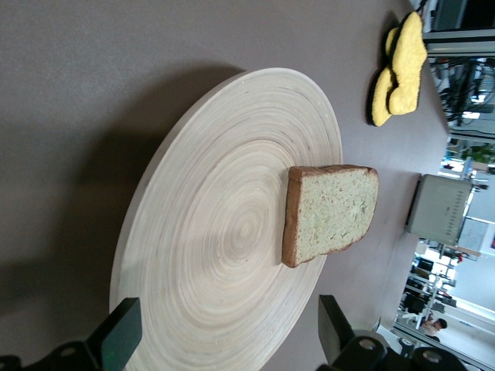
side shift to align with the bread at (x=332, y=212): Right 4.3 inches
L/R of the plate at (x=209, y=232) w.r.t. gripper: Left
